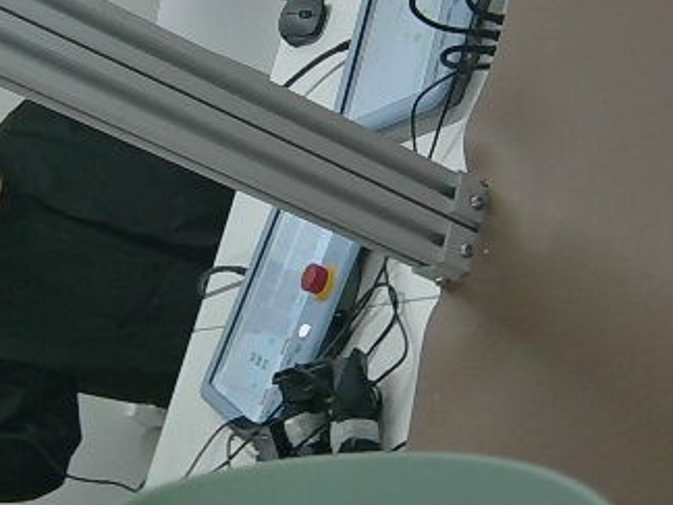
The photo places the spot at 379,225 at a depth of 59 cm.
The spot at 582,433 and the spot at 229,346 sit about 65 cm from each other.
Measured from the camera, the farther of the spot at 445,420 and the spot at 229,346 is the spot at 229,346.
